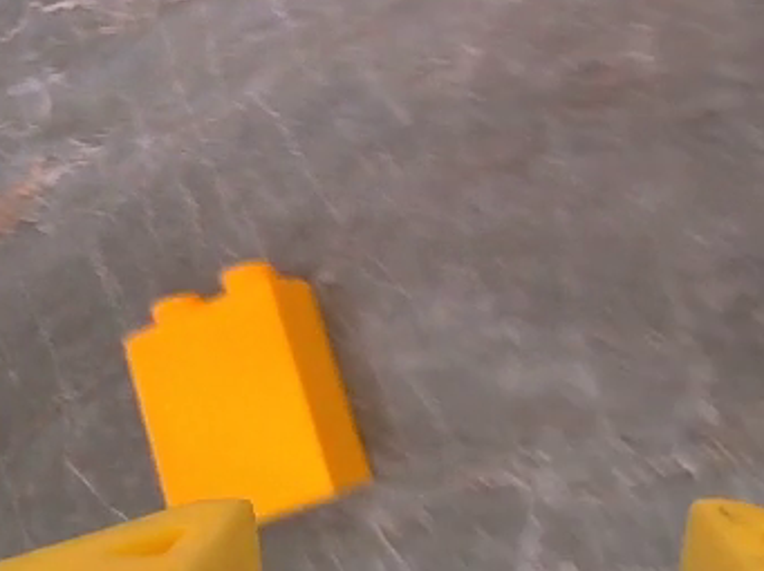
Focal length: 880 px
- How far left or right should I steer the arm to line up with the orange block at (249, 392)?
[1] 1.5 in to the right
[2] 1.5 in to the left
- [2] 1.5 in to the left
- How much does the wrist need to advance for the fingertips to be even with the orange block at (249, 392)?
[1] 4.2 in
[2] 8.6 in
[3] 17.6 in
[4] 2.0 in
- [4] 2.0 in
